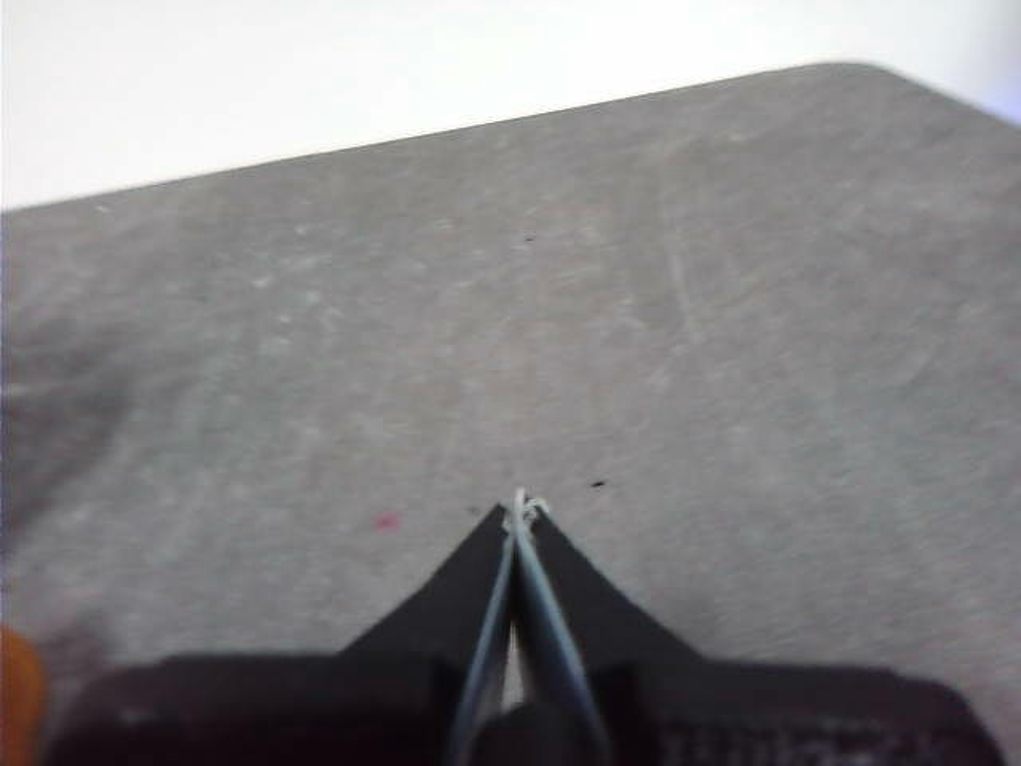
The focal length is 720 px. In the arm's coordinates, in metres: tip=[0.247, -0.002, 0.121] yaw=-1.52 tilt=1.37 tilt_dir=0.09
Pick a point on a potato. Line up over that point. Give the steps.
Potato: pixel (18, 694)
Where the gripper would land: below the image
Offset right in the image ≈ -0.178 m
Offset up in the image ≈ 0.040 m
Image right, in the arm's axes = (cos(yaw), sin(yaw)) = (cos(-1.52), sin(-1.52)) = (0.051, -0.999)
Image up, in the arm's axes = (-sin(yaw), cos(yaw)) = (0.999, 0.051)
Move = offset right × image right + offset up × image up = -0.178 × (0.051, -0.999) + 0.040 × (0.999, 0.051) = (0.031, 0.180) m
New position = tip + move = (0.247, -0.002) + (0.031, 0.180) = (0.278, 0.178) m
Length of the move = √(0.031² + 0.180²) = 0.183 m
Lined up before the move (within 0.02 m)? 0.183 ≥ 0.02, so no
